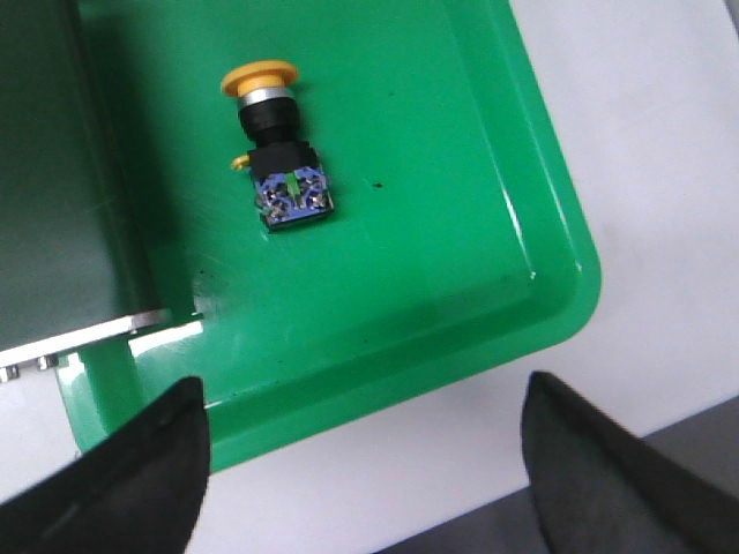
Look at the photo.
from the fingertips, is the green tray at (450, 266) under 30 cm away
yes
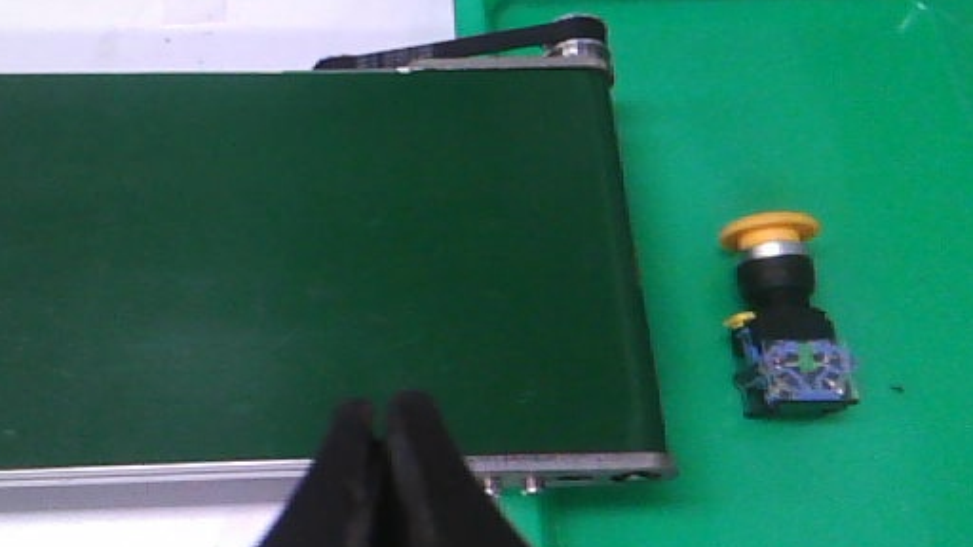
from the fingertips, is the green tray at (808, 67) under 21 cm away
no
